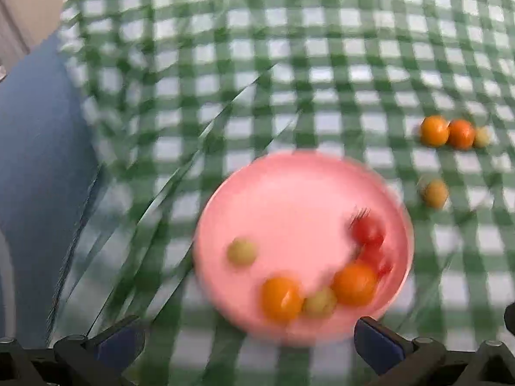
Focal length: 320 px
Q1. If told to leave out the wider object, which of the orange tomato at (355,283) or the pink plate at (294,202) would you keep?
1: the orange tomato
2: the pink plate
A1. 1: the orange tomato

Q2. If the orange tomato at (355,283) should be pushed toward the round orange citrus fruit at (434,126), do the fingers go on its right or left side in the camera image?
1: left
2: right
A2. 1: left

Q3. If a slot were cut just big enough for the pink plate at (294,202) to pass through lying flat, could the orange tomato at (355,283) also pass through it?
1: no
2: yes
A3. 2: yes

Q4. Were the orange tomato at (355,283) exchanged with an item placed at the very middle of the picture, in which direction, left or right, would the orange tomato at (355,283) be carried?
1: left
2: right
A4. 1: left

Q5. If the round orange citrus fruit at (434,126) is dragged toward the blue fabric armrest at (27,146), which side of the round orange citrus fruit at (434,126) leads, right or left?
1: right
2: left
A5. 2: left

